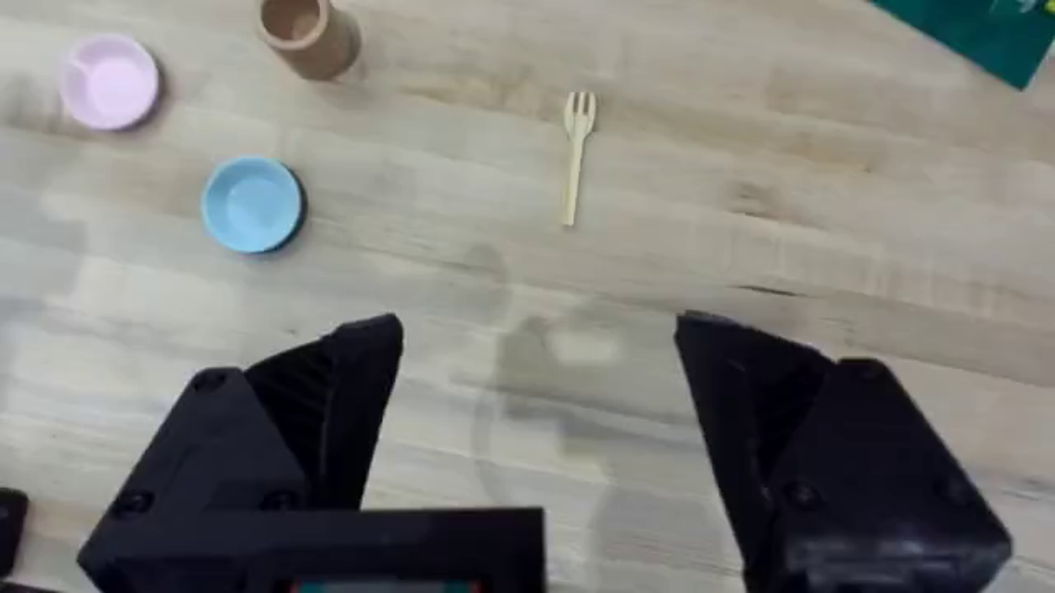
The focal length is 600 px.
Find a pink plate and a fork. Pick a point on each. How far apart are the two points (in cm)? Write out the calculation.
Pink plate: pixel (111, 76), depth ≈ 49.5 cm
Fork: pixel (581, 112), depth ≈ 49.5 cm
Difference across the image ≈ 38.8 cm
Depth difference = 49.5 − 49.5 = 0.0 cm
Straight-line distance = √(difference across the image² + depth difference²) = √(38.8² + 0.0²) = 38.8 cm
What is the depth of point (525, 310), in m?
0.49
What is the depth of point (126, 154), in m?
0.50
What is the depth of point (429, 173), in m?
0.50
